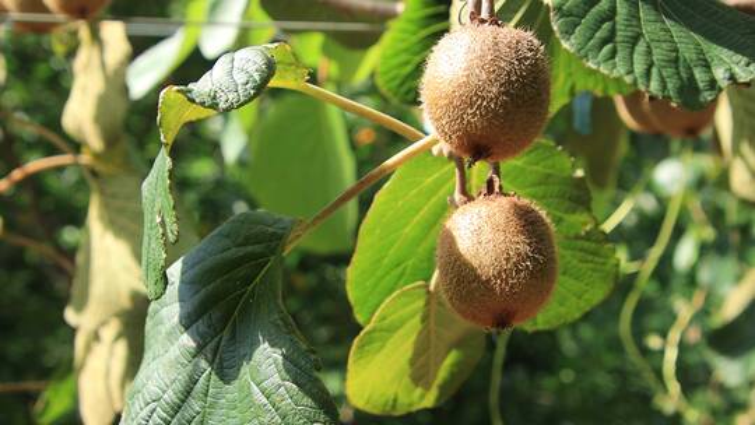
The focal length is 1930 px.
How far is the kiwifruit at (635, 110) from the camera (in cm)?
96.3
